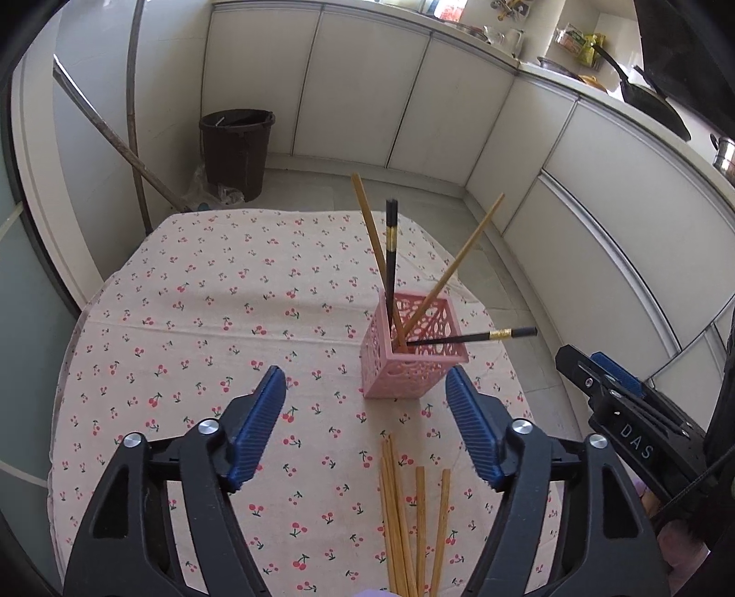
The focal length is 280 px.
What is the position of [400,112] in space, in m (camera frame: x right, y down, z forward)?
(0.129, -0.730, 0.929)

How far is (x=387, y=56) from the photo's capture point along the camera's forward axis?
736 mm

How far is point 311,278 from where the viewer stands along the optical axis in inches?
14.80

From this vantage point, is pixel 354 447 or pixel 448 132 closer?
pixel 354 447

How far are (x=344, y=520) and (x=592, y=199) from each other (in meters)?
0.907

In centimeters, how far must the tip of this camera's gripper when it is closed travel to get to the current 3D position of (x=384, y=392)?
16.4

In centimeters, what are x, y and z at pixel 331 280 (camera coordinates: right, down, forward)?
(-4.8, -2.6, 38.2)

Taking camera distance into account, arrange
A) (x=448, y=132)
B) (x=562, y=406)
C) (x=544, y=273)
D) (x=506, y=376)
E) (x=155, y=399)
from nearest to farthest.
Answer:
(x=155, y=399), (x=506, y=376), (x=562, y=406), (x=544, y=273), (x=448, y=132)

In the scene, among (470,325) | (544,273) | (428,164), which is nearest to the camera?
(470,325)

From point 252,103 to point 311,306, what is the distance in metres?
0.938

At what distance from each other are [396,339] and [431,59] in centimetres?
106.8

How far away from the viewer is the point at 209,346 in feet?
0.927

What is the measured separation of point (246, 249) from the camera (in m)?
0.383

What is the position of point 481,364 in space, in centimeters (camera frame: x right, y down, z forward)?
(15.7, 8.9, 36.1)

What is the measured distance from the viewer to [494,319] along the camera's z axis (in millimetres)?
817

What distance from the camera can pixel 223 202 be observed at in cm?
76.2

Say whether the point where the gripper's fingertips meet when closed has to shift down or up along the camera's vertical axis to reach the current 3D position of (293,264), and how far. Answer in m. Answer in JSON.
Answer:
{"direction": "up", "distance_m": 0.084}

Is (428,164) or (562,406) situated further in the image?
(428,164)

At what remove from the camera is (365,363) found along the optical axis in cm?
30.3

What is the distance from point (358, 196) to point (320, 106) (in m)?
0.921

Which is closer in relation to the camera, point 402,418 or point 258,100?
point 402,418

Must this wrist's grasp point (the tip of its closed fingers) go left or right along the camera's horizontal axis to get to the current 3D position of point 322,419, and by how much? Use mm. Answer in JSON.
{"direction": "left", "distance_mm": 45}

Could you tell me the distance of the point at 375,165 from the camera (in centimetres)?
111.8

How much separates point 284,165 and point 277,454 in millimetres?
1111

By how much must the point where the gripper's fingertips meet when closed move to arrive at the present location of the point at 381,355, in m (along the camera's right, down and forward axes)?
(0.013, 0.014, 0.116)

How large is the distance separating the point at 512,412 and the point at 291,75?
1141mm

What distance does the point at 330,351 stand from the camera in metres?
0.322
